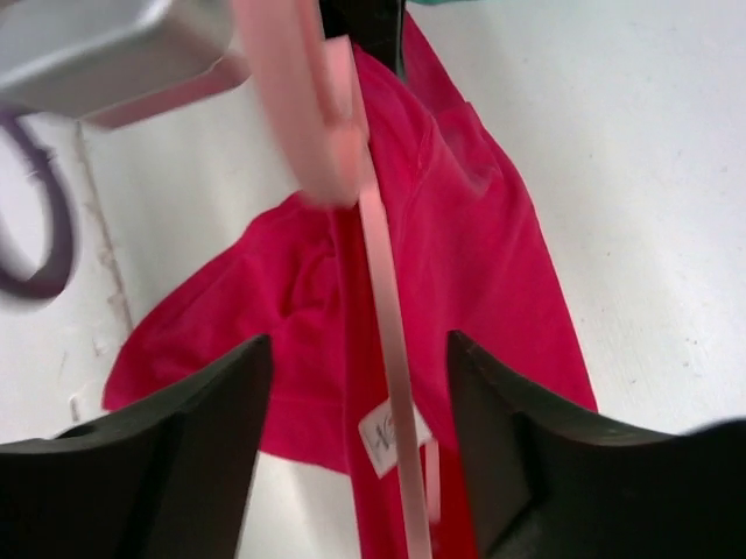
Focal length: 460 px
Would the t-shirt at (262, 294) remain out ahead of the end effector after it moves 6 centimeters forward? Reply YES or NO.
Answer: YES
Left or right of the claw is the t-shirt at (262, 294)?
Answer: left
